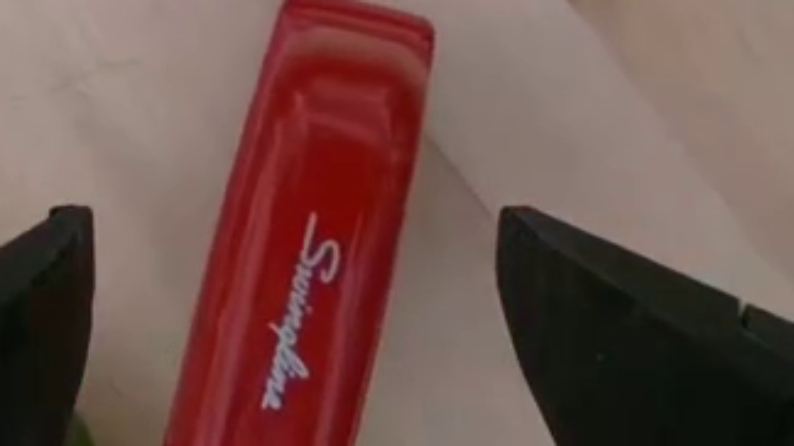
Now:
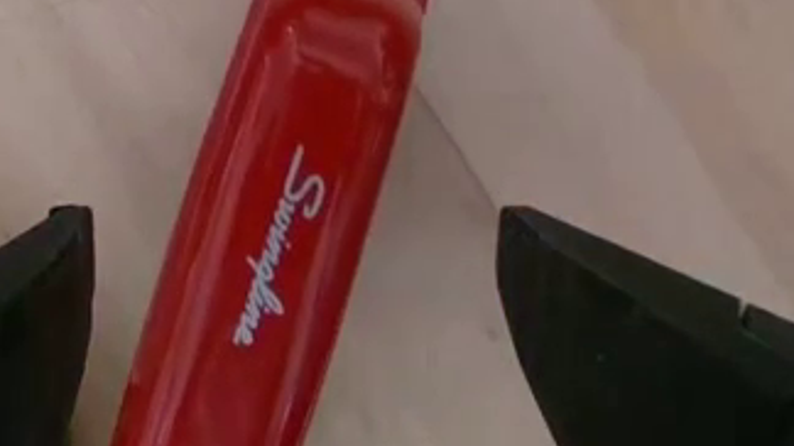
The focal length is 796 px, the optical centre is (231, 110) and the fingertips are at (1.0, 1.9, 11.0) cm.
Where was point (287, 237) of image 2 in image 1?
[307, 301]
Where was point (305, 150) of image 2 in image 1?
[318, 216]
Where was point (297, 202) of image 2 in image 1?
[314, 267]
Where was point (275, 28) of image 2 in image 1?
[284, 96]
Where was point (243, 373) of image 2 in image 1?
[275, 436]
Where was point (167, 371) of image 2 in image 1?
[202, 428]
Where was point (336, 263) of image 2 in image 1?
[360, 319]
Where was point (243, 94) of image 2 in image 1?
[259, 156]
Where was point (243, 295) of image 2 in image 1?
[269, 360]
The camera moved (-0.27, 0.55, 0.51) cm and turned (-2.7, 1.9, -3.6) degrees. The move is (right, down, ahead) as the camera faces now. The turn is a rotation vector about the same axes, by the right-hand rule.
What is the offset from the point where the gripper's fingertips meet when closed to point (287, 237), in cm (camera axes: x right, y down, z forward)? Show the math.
In image 1: (307, 301)
Lens distortion: small
With the camera's turn undone = (307, 301) rotated by (2.7, -1.9, 3.6) degrees = (269, 265)
Disparity in y = 265 - 237 = 28 px
Pixels from centre = 265 - 110 = 155 px
Depth = (focal length × move down - pixels from centre × move ahead) / disparity = (796 × 0.55 - 155 × 0.51) / 28 = (437.8 - 79.05) / 28 = 358.75 / 28 = 12.8 cm
Right of the camera = (x - centre x) × depth / focal length = (287 - 231) × 12.8 / 796 = 0.9 cm
Down from the camera = (y - centre y) × depth / focal length = (237 - 110) × 12.8 / 796 = 2.0 cm
From the fingertips = (right, down, depth) - fingertips = (0.9, 2.0, 12.8) - (1.0, 1.9, 11.0) = (-0.1, 0.1, 1.8) cm
Would the fingertips close on that exact spot? no
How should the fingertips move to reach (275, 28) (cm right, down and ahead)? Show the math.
In image 1: (284, 96)
Lens distortion: small
With the camera's turn undone = (284, 96) rotated by (2.7, -1.9, 3.6) degrees = (260, 61)
Disparity in y = 61 - 28 = 33 px
Pixels from centre = 61 - 110 = -49 px
Depth = (focal length × move down - pixels from centre × move ahead) / disparity = (796 × 0.55 - (-49) × 0.51) / 33 = (437.8 - (-24.99)) / 33 = 462.79 / 33 = 14.0 cm
Right of the camera = (x - centre x) × depth / focal length = (275 - 231) × 14.0 / 796 = 0.8 cm
Down from the camera = (y - centre y) × depth / focal length = (28 - 110) × 14.0 / 796 = -1.4 cm
From the fingertips = (right, down, depth) - fingertips = (0.8, -1.4, 14.0) - (1.0, 1.9, 11.0) = (-0.2, -3.3, 3.0) cm
Would the fingertips close on that exact spot? no
